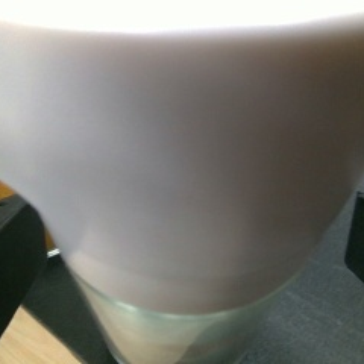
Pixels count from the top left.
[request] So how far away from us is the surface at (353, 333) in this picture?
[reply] 13.5 cm
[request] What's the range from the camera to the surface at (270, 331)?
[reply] 13.3 cm
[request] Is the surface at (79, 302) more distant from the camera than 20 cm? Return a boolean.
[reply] false
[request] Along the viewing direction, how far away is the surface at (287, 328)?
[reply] 13.4 cm
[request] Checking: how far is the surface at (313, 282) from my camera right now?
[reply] 14.6 cm
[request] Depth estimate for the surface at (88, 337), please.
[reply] 12.9 cm
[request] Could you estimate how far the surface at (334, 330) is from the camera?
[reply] 13.5 cm
